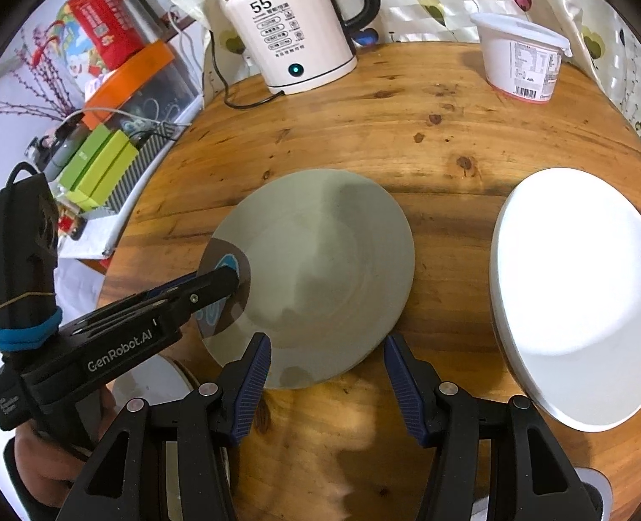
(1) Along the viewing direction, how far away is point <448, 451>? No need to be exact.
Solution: Depth: 5 cm.
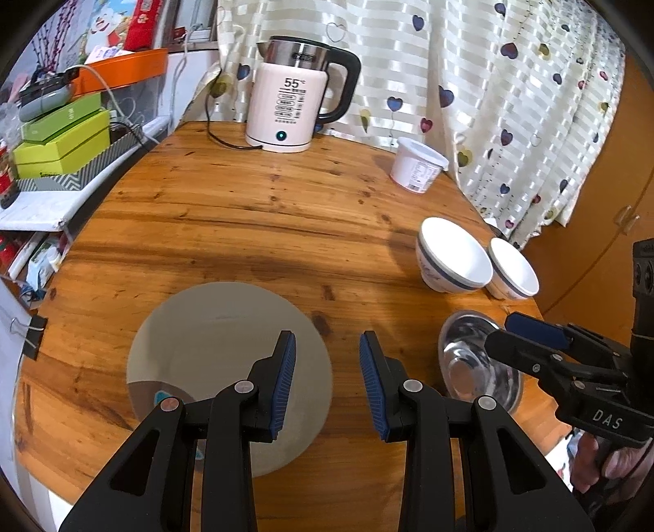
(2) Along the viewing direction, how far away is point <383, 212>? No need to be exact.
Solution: Depth: 39 cm.
